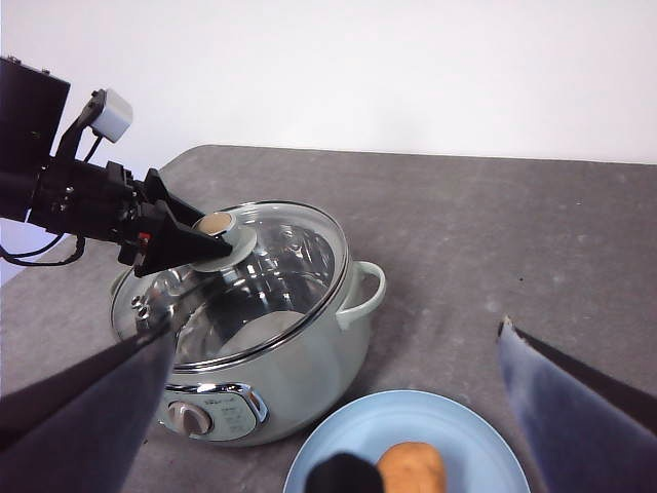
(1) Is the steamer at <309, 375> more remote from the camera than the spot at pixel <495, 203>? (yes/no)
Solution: no
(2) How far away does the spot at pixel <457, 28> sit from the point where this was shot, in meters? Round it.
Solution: It's roughly 0.69 m from the lens.
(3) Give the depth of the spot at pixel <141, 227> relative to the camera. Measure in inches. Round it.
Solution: Roughly 15 in.
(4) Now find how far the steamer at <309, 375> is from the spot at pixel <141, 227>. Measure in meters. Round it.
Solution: I'd say 0.19 m.
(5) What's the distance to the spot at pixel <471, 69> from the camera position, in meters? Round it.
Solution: Close to 0.71 m.
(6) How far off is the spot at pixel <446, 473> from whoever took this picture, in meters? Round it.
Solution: 0.40 m from the camera.
